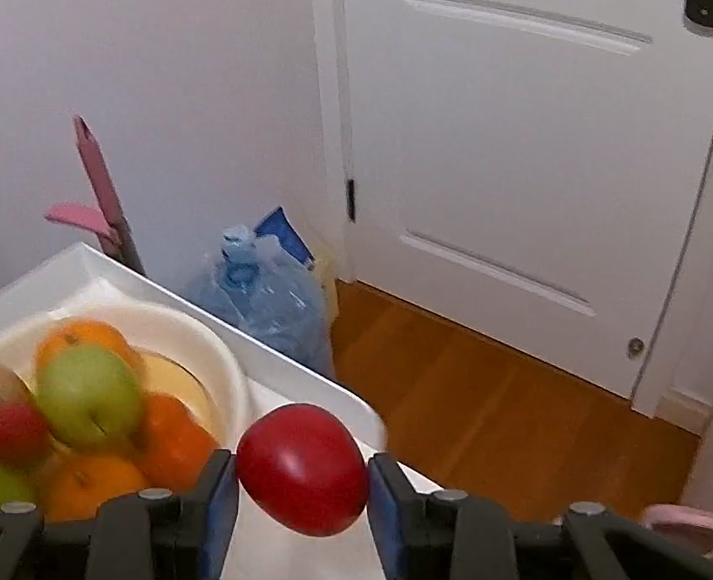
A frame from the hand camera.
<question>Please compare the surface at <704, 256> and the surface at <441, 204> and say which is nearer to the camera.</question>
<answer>The surface at <704, 256> is nearer.</answer>
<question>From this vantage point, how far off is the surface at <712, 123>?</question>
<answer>The depth is 898 millimeters.</answer>
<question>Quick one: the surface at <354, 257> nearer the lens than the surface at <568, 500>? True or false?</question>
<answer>false</answer>
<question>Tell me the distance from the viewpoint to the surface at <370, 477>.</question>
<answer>About 131 millimeters from the camera.</answer>
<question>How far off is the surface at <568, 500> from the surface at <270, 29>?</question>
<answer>About 1100 millimeters apart.</answer>
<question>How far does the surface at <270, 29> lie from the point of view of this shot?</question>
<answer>The camera is 1171 millimeters from the surface at <270, 29>.</answer>
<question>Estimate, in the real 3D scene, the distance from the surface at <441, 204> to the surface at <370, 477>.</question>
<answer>My estimate is 1268 millimeters.</answer>
